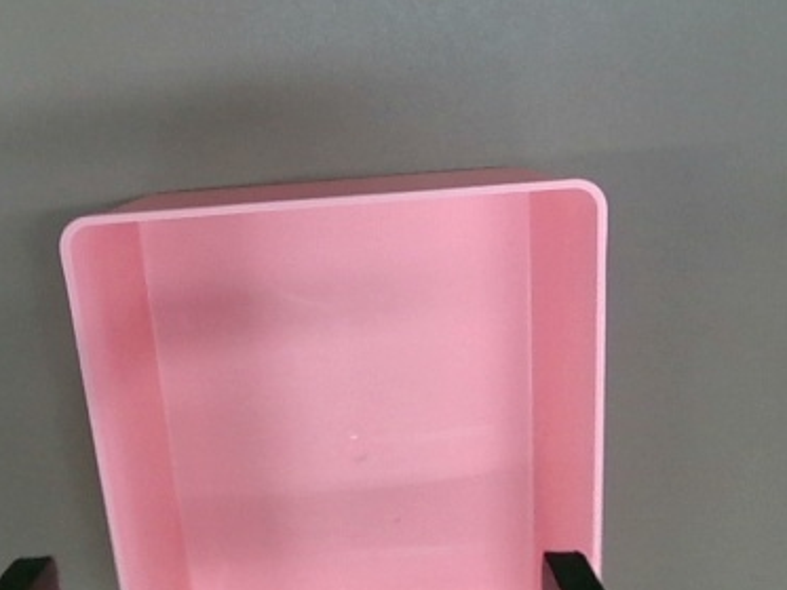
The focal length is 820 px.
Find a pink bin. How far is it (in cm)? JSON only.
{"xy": [342, 378], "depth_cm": 48.1}
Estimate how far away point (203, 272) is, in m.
0.46
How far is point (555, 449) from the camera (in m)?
0.45
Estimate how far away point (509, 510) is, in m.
0.51
